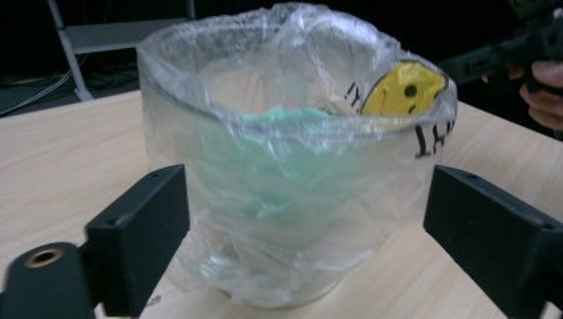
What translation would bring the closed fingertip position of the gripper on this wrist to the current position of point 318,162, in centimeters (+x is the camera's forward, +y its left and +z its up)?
(0.7, -0.6, 0.6)

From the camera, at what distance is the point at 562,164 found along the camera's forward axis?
0.403 meters

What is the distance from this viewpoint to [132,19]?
76.07 inches

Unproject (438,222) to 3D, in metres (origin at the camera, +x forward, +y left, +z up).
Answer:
(0.093, -0.051, -0.020)

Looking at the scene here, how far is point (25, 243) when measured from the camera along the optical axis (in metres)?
0.232

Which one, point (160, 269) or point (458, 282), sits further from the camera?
point (458, 282)

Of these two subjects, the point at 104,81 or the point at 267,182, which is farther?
the point at 104,81

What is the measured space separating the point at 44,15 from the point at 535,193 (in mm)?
2391

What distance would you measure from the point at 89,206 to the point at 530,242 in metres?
0.312

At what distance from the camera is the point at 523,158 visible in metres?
0.405

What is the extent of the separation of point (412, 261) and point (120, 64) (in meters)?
2.404

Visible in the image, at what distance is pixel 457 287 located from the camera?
23.9 cm

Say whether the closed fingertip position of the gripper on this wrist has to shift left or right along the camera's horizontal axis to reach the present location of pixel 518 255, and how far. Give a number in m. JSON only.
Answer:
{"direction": "right", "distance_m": 0.046}

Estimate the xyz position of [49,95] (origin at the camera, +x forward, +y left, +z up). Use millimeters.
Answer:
(1732, 1405, 392)

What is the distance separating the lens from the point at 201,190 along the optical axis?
0.143m

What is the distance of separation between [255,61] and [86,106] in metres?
0.317

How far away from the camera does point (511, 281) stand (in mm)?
69

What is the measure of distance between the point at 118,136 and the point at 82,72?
6.601ft

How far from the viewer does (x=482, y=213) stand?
7.6cm

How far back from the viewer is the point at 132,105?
418 millimetres

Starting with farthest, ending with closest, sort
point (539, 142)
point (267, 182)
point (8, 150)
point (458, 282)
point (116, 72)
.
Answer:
point (116, 72) > point (539, 142) > point (8, 150) > point (458, 282) > point (267, 182)

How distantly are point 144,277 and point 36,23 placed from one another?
7.687 ft

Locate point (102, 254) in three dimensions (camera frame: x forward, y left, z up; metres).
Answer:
(0.062, 0.039, -0.021)

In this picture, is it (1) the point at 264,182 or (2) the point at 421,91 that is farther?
(2) the point at 421,91

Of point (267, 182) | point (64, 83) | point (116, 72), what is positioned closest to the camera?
point (267, 182)

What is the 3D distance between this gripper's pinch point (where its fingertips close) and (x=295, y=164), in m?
0.009

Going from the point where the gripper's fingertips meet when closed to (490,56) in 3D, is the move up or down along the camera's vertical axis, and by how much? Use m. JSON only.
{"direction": "up", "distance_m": 0.095}
